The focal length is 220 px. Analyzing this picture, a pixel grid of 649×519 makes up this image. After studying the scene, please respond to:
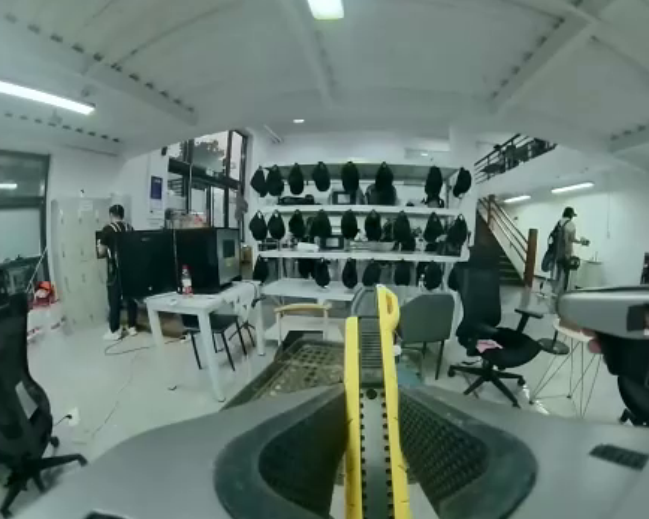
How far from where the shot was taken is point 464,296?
4.791ft

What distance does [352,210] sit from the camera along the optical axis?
188.5cm

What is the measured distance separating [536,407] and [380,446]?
6.506ft

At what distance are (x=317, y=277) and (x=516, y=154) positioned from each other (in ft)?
19.849

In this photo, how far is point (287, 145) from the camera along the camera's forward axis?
7.529 meters

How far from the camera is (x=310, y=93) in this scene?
7.804 ft

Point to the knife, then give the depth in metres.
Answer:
(373, 461), 0.084 metres

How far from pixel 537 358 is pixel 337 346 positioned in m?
2.199

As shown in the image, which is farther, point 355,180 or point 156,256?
point 355,180

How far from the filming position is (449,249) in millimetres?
1782

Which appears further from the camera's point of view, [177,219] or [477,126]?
[177,219]

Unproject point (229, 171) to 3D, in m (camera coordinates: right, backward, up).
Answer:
(-2.862, -6.513, 2.624)

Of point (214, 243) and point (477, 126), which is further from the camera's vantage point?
point (477, 126)

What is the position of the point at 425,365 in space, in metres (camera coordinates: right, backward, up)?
(0.891, -1.766, -0.964)

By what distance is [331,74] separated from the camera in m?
2.019

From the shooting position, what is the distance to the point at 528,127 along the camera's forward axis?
1.832 m

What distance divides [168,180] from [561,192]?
344.33 inches

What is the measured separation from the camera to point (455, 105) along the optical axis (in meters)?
2.041
